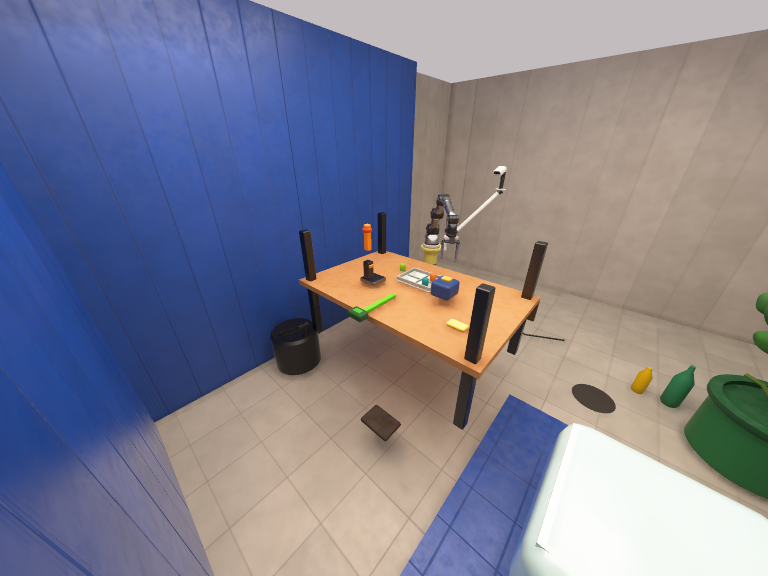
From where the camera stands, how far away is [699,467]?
4.946 feet

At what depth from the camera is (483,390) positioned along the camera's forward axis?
199.5 centimetres

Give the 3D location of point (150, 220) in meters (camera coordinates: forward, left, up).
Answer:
(1.444, 1.254, 0.362)

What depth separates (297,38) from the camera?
66.99 inches

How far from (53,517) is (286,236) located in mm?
1911

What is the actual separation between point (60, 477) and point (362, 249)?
2.46 metres

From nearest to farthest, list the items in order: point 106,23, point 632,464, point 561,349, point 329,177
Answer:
point 632,464 → point 106,23 → point 329,177 → point 561,349

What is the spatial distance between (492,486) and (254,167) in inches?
88.36

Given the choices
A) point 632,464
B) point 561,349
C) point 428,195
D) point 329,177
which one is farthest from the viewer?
point 428,195

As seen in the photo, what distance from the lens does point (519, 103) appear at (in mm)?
3019

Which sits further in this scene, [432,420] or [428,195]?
[428,195]

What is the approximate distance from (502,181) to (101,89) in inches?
90.52

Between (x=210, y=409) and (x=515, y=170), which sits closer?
(x=210, y=409)

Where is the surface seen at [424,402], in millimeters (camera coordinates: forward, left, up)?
(1900, -286, -809)

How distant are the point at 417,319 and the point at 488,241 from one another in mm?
2840

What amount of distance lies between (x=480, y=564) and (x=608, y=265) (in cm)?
315.2

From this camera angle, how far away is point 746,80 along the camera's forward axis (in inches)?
80.10

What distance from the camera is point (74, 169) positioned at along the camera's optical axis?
1.20 metres

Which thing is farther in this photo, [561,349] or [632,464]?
[561,349]

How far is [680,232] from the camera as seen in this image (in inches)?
99.50

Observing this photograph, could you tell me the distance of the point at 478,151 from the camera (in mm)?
3479

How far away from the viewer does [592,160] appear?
2770 mm

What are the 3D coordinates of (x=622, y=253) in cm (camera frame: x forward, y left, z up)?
(286.0, -253.7, 36.7)
